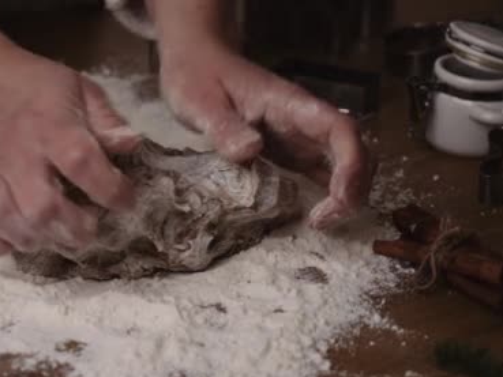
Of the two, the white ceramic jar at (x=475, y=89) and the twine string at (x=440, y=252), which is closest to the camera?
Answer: The twine string, by the look of it.
